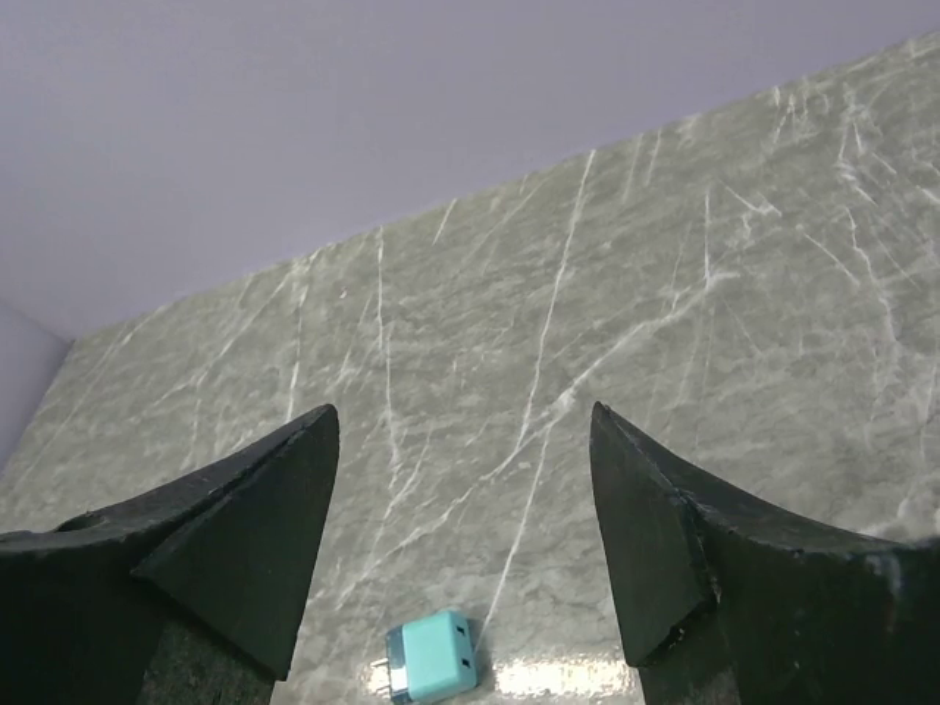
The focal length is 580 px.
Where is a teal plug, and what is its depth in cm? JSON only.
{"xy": [429, 660], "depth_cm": 32.3}
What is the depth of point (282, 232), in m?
0.664
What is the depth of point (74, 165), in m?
0.601
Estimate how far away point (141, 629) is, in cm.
6.6
